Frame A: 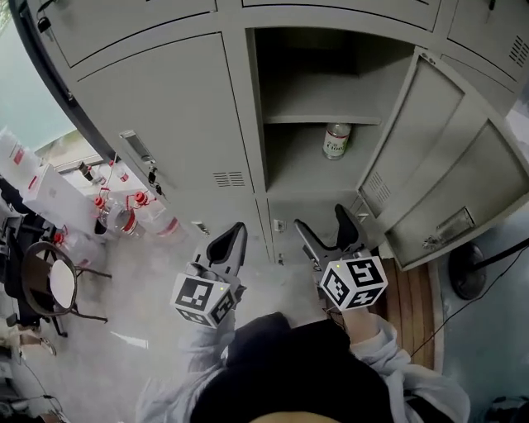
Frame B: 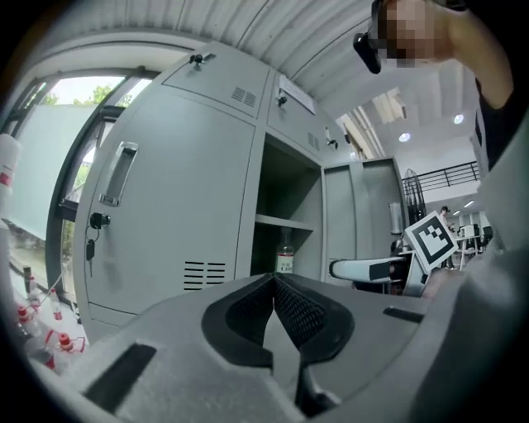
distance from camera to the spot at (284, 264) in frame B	40.1 cm
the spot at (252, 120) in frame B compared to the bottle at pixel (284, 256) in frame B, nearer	The spot at (252, 120) in frame B
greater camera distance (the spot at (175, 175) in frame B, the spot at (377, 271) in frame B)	The spot at (175, 175) in frame B
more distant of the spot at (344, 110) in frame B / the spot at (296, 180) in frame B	The spot at (344, 110) in frame B
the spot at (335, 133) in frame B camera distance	57.8 cm
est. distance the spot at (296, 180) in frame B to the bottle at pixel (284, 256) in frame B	32.9 cm
